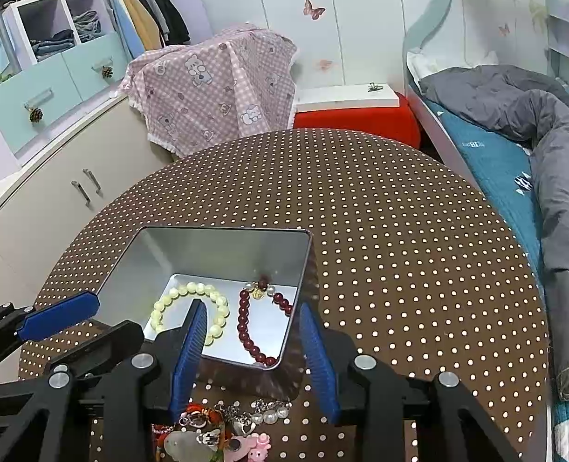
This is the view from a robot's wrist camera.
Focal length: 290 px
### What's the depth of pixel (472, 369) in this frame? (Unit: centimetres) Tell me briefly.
15.4 cm or so.

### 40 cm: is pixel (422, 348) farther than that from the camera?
No.

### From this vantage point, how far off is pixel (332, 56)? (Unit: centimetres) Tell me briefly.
Roughly 144.1 cm.

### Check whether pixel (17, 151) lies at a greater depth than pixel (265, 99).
No.

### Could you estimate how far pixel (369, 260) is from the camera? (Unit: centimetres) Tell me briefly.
It's about 24.0 cm away.

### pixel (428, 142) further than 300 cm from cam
No.

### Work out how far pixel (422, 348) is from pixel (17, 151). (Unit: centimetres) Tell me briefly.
About 105.3 cm.

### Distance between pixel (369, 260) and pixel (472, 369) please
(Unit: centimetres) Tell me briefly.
Estimated: 12.8 cm.

